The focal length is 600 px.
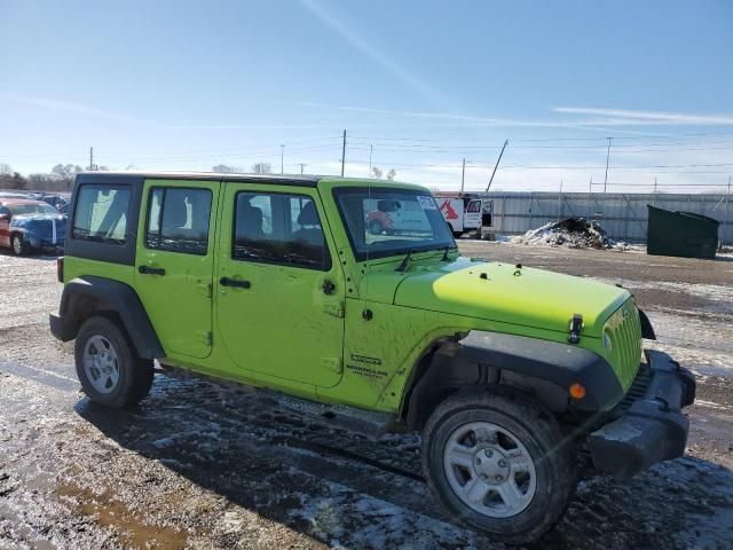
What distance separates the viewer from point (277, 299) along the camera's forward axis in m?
4.06

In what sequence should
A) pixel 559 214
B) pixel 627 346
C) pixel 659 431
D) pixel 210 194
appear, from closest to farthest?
1. pixel 659 431
2. pixel 627 346
3. pixel 210 194
4. pixel 559 214

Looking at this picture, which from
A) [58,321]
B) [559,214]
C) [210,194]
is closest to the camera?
[210,194]

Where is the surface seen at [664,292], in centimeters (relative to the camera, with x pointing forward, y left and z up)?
(1262, -631, -38)

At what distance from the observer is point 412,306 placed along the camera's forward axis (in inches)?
141

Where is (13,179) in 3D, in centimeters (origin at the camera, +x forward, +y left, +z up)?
(7412, 4393, 1189)

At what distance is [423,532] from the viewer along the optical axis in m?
3.37

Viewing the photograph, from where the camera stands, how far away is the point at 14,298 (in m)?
10.2

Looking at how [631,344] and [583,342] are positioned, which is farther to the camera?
[631,344]

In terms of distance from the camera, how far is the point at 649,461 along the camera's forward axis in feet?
10.2

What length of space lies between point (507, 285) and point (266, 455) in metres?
2.12

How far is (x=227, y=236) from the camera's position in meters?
4.33

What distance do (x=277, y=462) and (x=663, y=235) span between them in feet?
77.3

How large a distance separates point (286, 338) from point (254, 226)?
849 mm

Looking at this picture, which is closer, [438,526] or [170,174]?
[438,526]

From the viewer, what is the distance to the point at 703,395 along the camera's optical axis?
5.80m

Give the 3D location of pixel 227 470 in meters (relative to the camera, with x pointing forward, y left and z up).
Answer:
(4.08, 0.95, -1.34)

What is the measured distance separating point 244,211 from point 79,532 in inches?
88.5

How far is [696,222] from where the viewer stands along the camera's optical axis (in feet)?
76.1

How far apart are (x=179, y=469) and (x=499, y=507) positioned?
7.08 ft

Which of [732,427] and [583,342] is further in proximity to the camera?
[732,427]

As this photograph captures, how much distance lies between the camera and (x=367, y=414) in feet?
12.5

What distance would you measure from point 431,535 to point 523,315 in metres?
1.34
